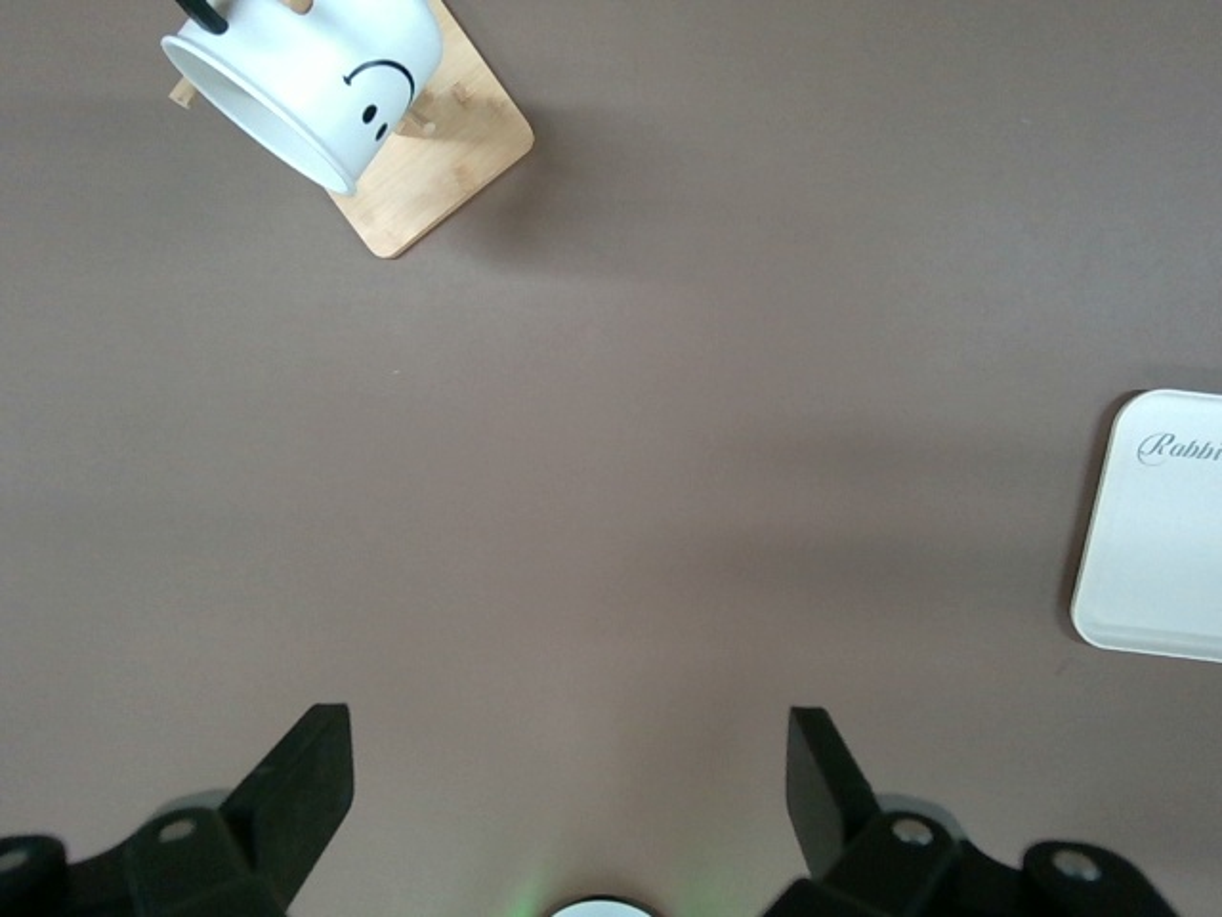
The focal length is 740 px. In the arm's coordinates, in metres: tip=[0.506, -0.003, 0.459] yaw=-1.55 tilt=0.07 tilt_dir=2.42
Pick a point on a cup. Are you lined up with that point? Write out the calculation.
Cup: pixel (316, 86)
Where the gripper would land: (632, 462)
Offset right in the picture ≈ -0.122 m
Offset up in the picture ≈ 0.203 m
Picture right, in the arm's axes = (cos(yaw), sin(yaw)) = (cos(-1.55), sin(-1.55)) = (0.021, -1.000)
Picture up, in the arm's axes = (-sin(yaw), cos(yaw)) = (1.000, 0.021)
Move = offset right × picture right + offset up × picture up = -0.122 × (0.021, -1.000) + 0.203 × (1.000, 0.021) = (0.200, 0.126) m
Goal = tip + move = (0.506, -0.003) + (0.200, 0.126) = (0.706, 0.123) m
Distance to move = √(0.200² + 0.126²) = 0.236 m
Lined up (within 0.02 m)? 0.236 ≥ 0.02, so no
